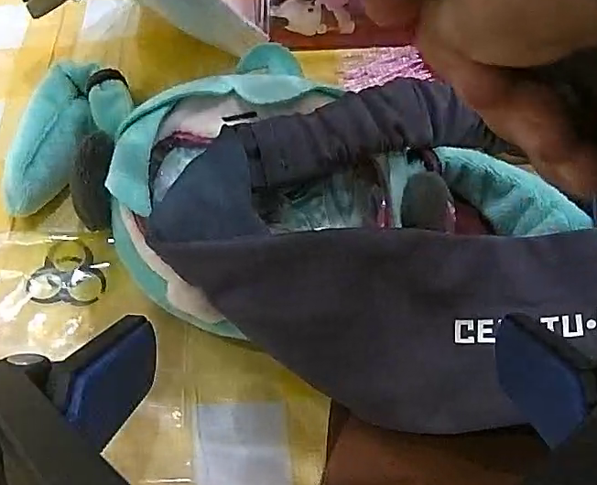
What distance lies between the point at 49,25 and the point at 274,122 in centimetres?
14.6

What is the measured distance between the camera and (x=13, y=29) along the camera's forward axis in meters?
0.271

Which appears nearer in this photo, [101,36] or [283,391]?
[283,391]

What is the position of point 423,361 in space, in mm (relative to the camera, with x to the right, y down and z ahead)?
(32, 31, 175)

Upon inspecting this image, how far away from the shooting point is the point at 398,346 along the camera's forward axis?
17.5 cm

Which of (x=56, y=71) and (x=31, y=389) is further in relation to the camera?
(x=56, y=71)

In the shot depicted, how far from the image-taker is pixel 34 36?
269 mm

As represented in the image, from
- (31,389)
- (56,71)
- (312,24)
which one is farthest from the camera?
(312,24)

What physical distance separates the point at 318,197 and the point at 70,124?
0.088 meters

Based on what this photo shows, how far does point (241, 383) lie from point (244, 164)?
0.209ft

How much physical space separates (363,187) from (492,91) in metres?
0.085

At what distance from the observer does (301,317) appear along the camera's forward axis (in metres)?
0.172

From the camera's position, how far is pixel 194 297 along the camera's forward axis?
0.179 m

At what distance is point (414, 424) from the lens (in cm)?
17.6

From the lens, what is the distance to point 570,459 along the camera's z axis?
7.1 cm

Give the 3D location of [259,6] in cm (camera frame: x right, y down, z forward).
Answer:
(-1.6, -9.3, 25.9)

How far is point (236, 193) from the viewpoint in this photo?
0.179 metres

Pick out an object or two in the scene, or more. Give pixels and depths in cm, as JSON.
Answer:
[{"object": "teal plush toy", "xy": [174, 139], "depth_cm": 20.1}]
